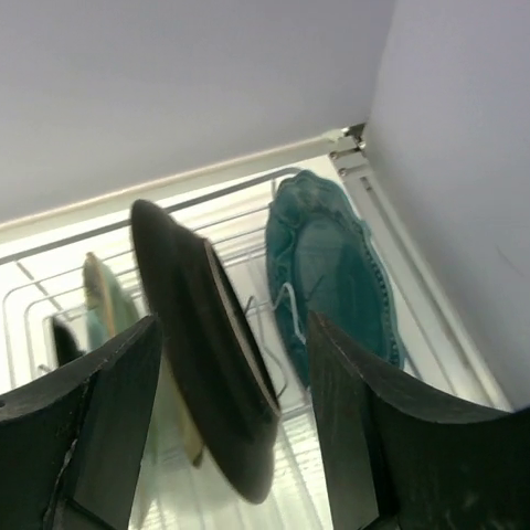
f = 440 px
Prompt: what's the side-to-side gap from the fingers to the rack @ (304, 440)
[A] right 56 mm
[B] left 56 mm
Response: A

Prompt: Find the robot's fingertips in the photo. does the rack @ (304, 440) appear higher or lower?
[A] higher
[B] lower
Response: B

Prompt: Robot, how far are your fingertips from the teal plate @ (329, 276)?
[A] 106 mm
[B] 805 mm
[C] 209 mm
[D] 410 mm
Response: C

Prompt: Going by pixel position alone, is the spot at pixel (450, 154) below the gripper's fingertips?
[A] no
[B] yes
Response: A

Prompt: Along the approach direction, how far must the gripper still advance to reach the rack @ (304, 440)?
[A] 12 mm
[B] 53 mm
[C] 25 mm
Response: B

